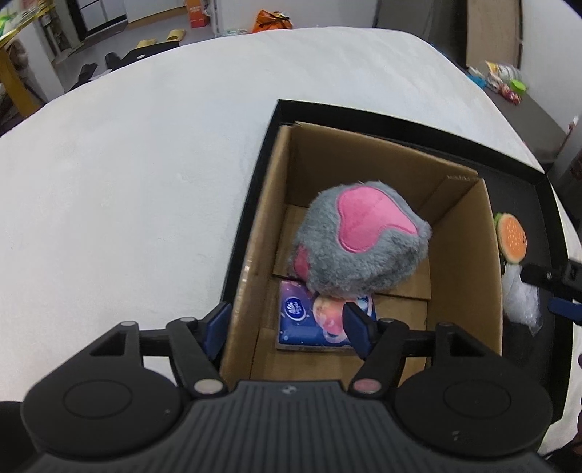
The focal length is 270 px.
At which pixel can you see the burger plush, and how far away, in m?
(511, 238), 0.206 m

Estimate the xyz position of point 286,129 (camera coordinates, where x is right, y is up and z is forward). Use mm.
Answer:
(-1, 68, 155)

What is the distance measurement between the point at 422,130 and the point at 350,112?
85 mm

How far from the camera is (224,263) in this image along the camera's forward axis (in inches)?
8.80

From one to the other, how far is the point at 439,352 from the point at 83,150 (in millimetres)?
437

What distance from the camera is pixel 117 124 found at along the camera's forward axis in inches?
12.14

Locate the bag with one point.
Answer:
(520, 298)

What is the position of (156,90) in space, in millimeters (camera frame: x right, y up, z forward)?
(-205, 238, 341)

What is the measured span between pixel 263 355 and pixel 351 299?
0.07 m

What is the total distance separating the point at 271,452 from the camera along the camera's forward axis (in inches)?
1.55

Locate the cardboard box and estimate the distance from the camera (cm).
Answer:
(462, 237), 16.3 cm

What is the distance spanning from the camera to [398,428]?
1.71 inches

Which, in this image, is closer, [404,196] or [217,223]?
[404,196]

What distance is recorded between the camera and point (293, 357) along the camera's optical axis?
17.7 cm

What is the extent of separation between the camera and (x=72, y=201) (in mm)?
253

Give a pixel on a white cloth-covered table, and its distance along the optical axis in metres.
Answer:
[127,182], 0.262 metres

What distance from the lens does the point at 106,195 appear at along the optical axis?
25.5cm

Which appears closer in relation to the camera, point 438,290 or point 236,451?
point 236,451

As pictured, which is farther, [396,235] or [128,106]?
[128,106]

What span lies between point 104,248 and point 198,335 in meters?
0.20

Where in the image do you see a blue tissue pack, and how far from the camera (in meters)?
(313, 320), 0.168 meters

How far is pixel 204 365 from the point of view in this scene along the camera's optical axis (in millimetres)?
69
